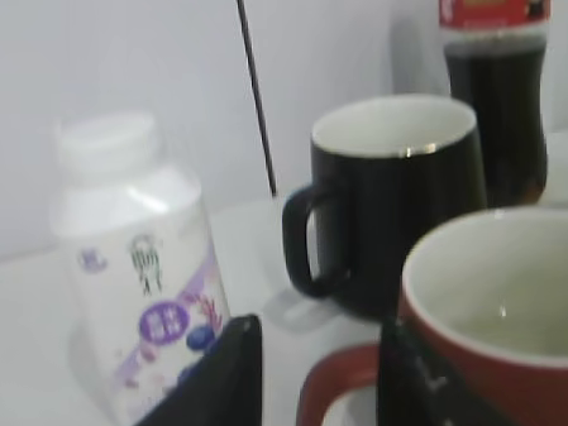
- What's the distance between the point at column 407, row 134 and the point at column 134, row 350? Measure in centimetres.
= 17.9
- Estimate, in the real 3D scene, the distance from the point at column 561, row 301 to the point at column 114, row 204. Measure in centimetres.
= 16.1
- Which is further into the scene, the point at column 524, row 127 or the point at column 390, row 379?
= point at column 524, row 127
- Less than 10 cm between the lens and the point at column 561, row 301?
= no
